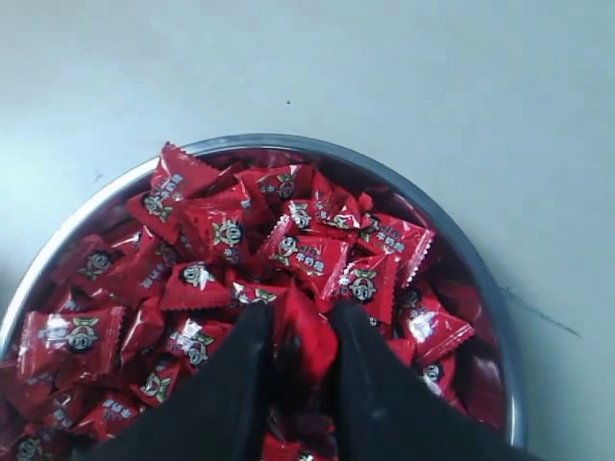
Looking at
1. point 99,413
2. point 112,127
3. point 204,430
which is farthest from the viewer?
point 112,127

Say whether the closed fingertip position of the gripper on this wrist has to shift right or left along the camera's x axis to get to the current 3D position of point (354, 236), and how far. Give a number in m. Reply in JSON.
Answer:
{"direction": "right", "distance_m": 0.024}

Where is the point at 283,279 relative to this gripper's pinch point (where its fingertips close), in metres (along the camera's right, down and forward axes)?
(-0.010, 0.003, 0.114)

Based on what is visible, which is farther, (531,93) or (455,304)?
(531,93)

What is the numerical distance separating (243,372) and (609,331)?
21.8 centimetres

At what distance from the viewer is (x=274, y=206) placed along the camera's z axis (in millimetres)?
248

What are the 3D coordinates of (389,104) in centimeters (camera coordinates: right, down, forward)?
(5.0, -6.4, 28.5)

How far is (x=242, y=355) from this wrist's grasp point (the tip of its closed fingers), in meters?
0.03

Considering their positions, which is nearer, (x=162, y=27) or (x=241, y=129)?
(x=241, y=129)

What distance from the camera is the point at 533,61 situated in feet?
0.94

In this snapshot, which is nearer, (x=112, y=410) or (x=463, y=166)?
(x=112, y=410)

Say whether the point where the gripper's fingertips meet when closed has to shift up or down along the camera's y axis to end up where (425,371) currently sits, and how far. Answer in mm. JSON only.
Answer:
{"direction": "down", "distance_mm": 42}

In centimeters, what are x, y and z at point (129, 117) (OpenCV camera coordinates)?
(-11.1, -5.8, 29.8)

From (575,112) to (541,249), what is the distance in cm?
8.5

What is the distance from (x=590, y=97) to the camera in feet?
0.90

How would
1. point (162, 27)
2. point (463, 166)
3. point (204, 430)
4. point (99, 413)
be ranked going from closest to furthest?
point (204, 430) < point (99, 413) < point (463, 166) < point (162, 27)

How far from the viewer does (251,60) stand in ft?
1.00

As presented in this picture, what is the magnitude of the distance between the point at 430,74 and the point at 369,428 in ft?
0.83

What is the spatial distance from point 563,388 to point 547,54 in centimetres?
18.9

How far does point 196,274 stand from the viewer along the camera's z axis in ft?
0.71

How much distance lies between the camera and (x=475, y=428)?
68 mm

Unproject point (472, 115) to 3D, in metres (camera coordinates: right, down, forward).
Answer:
(0.097, -0.055, 0.277)

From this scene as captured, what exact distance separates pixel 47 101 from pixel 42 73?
0.02 metres

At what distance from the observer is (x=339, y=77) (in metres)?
0.29

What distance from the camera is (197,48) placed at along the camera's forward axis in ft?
1.02

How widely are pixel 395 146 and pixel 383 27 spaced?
0.279ft

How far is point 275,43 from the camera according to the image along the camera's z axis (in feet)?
1.01
